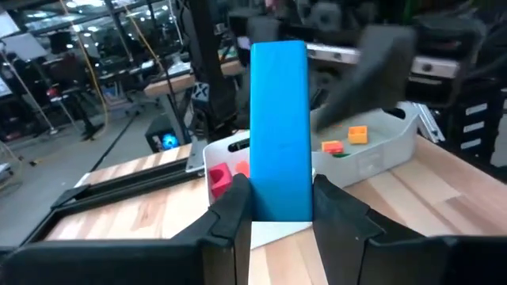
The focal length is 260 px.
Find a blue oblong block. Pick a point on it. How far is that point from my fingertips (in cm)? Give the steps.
Where the fingertips would meet: at (279, 189), depth: about 11.0 cm
Blue oblong block: at (279, 126), depth: about 10.5 cm
Forward = object depth - fingertip depth = 10.5 - 11.0 = -0.5 cm
Right of the fingertips: about -0.1 cm
Down from the fingertips: about -2.7 cm
Straight-line distance = sqrt(forward^2 + right^2 + down^2) = sqrt((-0.5)^2 + (-0.1)^2 + (-2.7)^2) = 2.7 cm
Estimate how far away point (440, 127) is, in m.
0.53
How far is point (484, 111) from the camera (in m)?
0.53
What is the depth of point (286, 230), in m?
0.34
